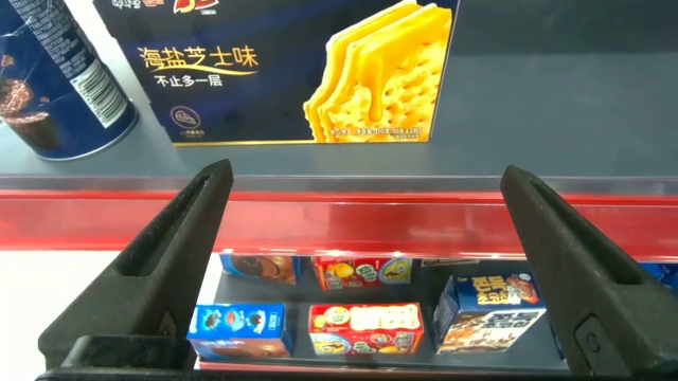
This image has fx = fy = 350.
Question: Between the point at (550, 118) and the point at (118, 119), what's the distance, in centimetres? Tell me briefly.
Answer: 28.1 cm or so.

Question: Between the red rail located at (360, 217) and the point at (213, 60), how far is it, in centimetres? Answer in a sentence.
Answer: I'd say 11.7 cm.

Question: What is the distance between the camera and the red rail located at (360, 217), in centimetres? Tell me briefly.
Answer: Maybe 20.3 cm.

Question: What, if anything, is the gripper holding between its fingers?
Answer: Nothing, it's empty.

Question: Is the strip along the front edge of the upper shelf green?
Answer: No, it isn't.

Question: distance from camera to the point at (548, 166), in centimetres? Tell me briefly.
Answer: Depth: 19.9 cm.

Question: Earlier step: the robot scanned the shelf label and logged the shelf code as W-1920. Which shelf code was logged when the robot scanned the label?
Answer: The logged shelf code was W-1920.

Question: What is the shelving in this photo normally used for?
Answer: It is used for storing and displaying packaged goods.

